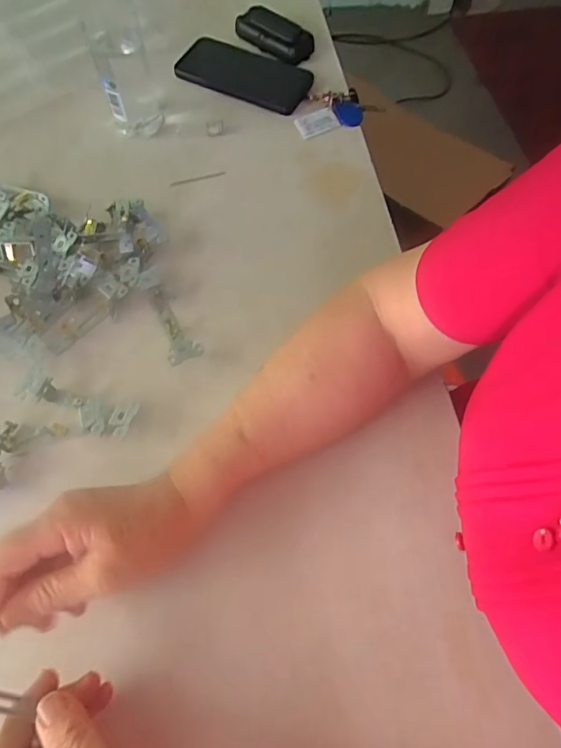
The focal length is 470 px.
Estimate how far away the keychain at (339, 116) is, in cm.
57.5
